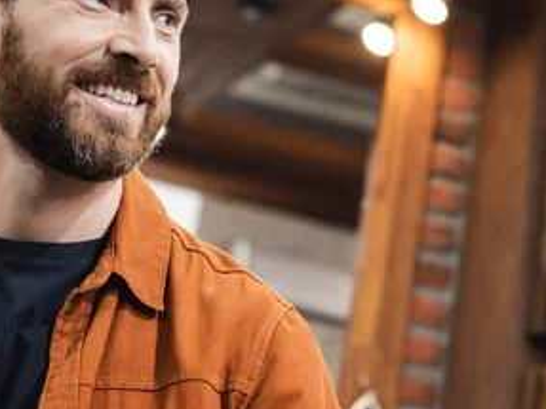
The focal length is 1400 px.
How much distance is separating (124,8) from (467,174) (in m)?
2.05

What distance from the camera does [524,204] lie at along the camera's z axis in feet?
10.7

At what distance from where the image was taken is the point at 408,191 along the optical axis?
3.34 m

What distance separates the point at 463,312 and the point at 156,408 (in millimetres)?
2014

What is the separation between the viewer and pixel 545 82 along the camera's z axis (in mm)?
3324

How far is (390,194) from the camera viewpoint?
3329 millimetres

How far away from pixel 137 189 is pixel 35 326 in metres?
0.21

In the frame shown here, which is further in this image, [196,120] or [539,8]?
[196,120]

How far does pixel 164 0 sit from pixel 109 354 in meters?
0.39

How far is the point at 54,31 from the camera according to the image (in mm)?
1477

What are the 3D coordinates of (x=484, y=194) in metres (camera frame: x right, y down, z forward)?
(0.50, -0.02, 3.37)

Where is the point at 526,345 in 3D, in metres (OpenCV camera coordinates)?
(0.56, 0.31, 3.18)

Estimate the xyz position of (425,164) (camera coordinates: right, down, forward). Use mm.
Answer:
(362, -96, 3373)

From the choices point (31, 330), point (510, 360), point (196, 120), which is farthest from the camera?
point (196, 120)

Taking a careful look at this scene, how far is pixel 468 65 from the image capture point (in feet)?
11.4

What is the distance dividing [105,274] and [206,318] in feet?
0.38

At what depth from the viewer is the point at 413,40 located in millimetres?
3430

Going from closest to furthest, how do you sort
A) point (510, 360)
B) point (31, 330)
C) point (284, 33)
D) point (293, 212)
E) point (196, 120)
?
point (31, 330) < point (510, 360) < point (284, 33) < point (196, 120) < point (293, 212)

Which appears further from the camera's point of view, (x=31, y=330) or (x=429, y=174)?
(x=429, y=174)

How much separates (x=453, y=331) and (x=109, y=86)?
6.62ft

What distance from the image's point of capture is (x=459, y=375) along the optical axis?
3.27m

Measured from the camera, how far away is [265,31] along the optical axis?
168 inches

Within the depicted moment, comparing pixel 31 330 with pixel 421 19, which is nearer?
pixel 31 330
